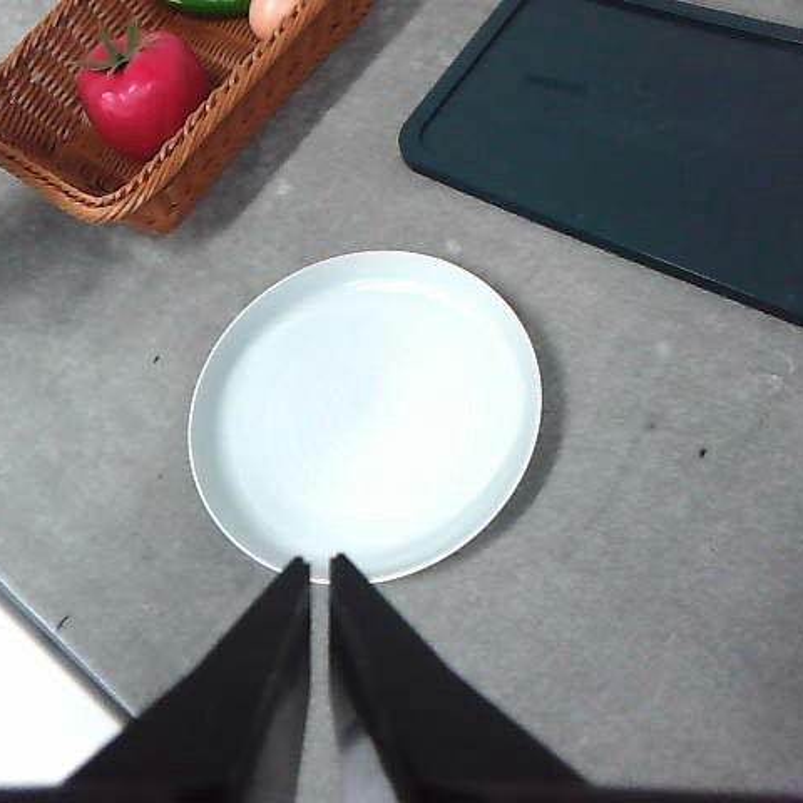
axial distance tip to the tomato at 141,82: 41.6 cm
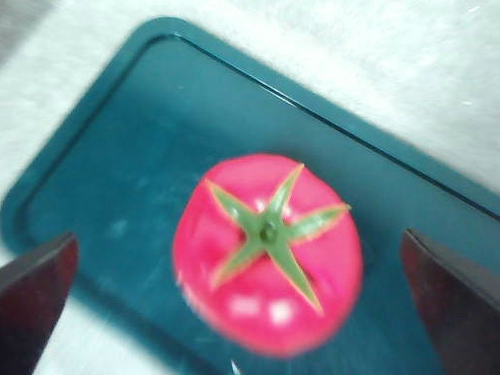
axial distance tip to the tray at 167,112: 13.6 cm
